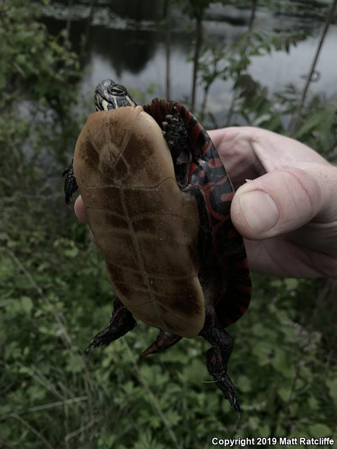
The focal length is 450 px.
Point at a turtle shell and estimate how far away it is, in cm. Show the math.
Location: (161, 218)
Edge pixels: (112, 110), (203, 324)
Size in pixels = sqrt((203 - 112)^2 + (324 - 110)^2) = 233 px
True size: about 12.5 cm
Depth = focal length * true size / size in pixels = 450 * 12.5 / 233 = 24.1 cm
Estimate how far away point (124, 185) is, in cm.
23.1
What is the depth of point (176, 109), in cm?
24.0
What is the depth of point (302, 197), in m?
0.23
